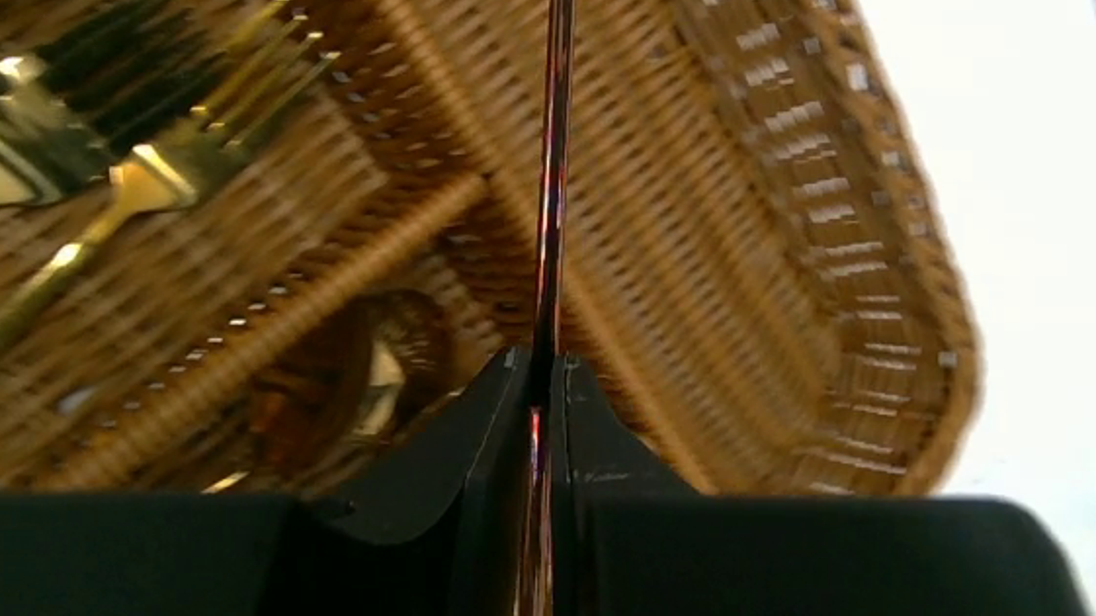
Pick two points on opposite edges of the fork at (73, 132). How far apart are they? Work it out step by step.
Actual size ≈ 2.9 cm
Opposite edges: (35, 54), (96, 178)
Apparent size = √((96 − 35)² + (178 − 54)²) = 138 px
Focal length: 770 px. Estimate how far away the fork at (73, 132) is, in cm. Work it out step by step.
Depth = focal length × actual size ÷ apparent size = 770 × 2.9 ÷ 138 = 16.2 cm
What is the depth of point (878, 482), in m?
0.27
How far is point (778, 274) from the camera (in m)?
0.29
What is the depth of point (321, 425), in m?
0.20
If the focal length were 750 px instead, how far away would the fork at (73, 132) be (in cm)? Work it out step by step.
Depth = focal length × actual size ÷ apparent size = 750 × 2.9 ÷ 138 = 15.8 cm
